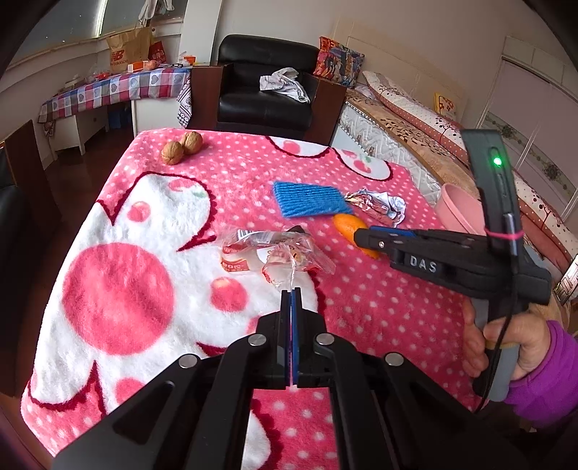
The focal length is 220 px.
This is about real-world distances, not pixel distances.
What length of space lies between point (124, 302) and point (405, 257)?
0.204 meters

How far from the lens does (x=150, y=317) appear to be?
130mm

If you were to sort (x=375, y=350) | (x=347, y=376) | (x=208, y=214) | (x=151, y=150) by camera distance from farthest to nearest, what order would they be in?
(x=151, y=150) > (x=208, y=214) > (x=375, y=350) > (x=347, y=376)

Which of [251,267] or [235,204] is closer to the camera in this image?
[251,267]

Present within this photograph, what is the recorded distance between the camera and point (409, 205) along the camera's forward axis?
32.9 centimetres

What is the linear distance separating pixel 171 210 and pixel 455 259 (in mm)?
244

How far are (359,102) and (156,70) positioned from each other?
47.55 inches

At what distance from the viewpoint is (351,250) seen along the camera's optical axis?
0.754ft

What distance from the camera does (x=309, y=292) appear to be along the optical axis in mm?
182

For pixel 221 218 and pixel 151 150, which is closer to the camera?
pixel 221 218

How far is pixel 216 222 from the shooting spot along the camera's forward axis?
0.695ft

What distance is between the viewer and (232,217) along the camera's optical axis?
221mm

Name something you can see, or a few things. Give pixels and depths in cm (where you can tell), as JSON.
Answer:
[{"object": "peel", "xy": [347, 226], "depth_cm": 23.1}, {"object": "clear plastic wrapper", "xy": [275, 251]}]

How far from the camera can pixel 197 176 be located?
254mm

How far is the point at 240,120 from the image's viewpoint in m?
1.121

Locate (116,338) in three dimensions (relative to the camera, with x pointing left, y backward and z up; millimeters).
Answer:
(123, -110, -71)

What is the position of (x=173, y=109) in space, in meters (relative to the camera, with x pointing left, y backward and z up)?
(0.688, -1.027, 0.763)

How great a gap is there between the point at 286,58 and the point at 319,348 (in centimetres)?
179.8
